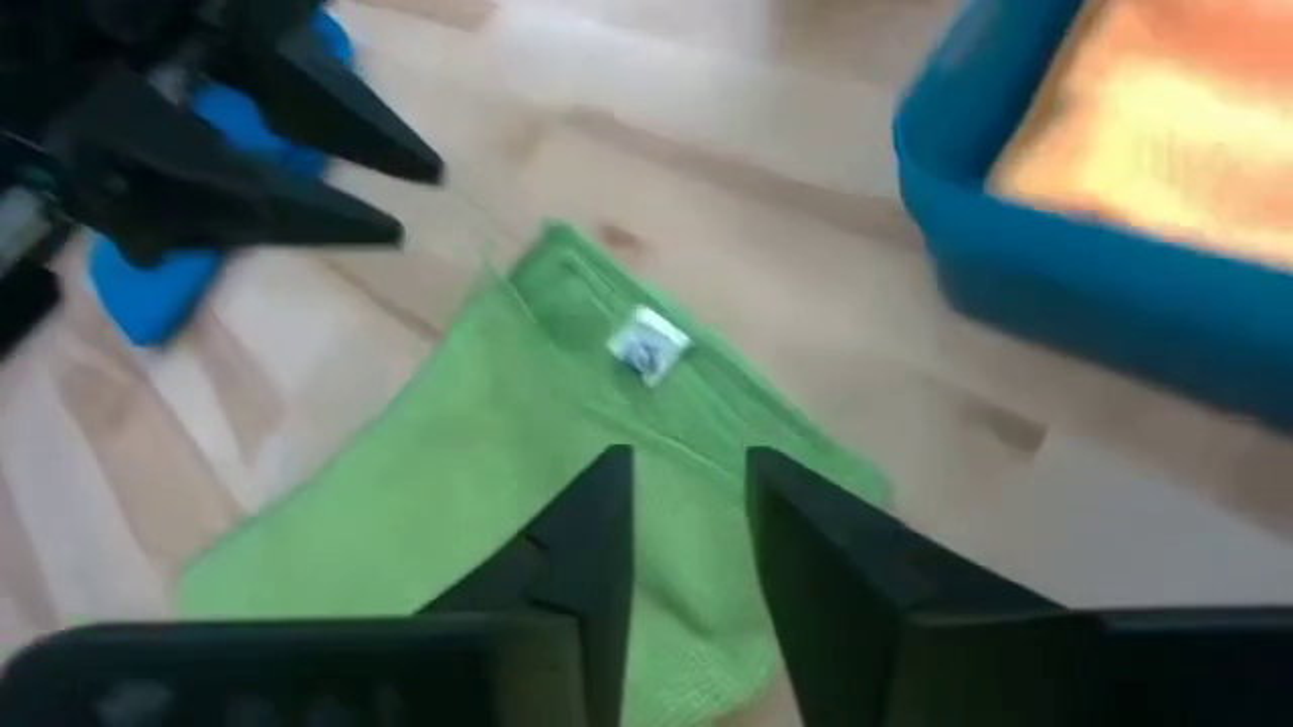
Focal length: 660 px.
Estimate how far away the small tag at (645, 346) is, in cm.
22.4
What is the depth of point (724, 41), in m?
0.27
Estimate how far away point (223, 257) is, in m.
0.34
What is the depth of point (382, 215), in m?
0.19
